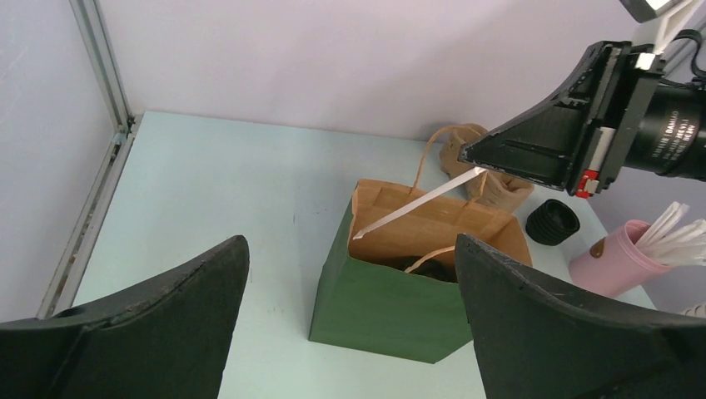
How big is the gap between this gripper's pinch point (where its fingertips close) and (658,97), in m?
0.222

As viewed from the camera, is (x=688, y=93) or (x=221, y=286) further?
(x=688, y=93)

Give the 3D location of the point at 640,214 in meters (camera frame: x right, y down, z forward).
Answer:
(0.717, 0.033, 0.888)

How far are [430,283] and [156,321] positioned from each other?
0.326 metres

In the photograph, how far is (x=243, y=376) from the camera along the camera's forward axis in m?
0.504

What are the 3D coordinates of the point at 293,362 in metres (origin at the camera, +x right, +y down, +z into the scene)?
(-0.092, 0.242, 0.531)

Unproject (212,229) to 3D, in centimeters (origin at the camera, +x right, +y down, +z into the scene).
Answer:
(-25.3, 5.0, 63.4)

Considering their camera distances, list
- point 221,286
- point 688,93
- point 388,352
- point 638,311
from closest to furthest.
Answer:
point 638,311 → point 221,286 → point 688,93 → point 388,352

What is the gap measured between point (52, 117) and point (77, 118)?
7.4 centimetres

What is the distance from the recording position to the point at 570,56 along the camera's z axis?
2.589ft

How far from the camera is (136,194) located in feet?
2.094

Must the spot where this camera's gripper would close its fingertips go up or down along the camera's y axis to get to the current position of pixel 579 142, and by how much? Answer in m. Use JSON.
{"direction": "up", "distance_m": 0.057}

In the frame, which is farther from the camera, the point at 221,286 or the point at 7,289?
the point at 7,289

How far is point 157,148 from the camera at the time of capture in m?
0.714

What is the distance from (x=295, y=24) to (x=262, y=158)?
0.898 feet

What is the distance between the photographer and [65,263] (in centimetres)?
57.1

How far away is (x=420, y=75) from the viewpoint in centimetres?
78.4

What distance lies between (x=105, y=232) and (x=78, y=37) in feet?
1.081

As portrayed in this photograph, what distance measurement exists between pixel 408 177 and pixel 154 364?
785mm

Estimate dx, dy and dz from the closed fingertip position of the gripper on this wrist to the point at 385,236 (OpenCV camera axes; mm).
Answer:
(46, 33, 362)

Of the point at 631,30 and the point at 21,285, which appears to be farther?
the point at 631,30

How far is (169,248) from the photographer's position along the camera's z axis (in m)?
0.591

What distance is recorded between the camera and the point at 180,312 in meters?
0.091

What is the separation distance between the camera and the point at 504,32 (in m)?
0.728

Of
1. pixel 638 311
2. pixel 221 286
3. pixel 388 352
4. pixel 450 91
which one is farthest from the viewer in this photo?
pixel 450 91

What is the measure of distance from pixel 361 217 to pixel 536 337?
0.398m

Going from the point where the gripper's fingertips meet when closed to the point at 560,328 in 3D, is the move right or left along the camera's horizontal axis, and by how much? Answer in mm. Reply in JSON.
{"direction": "right", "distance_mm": 44}
